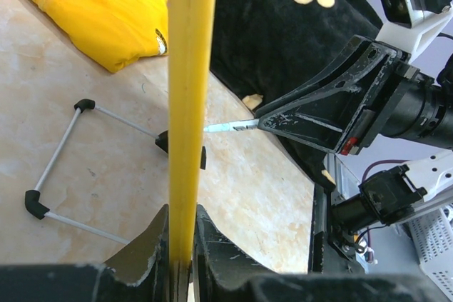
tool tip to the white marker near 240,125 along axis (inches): 6
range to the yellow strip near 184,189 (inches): 3
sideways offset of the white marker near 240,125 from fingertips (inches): 2 to the right
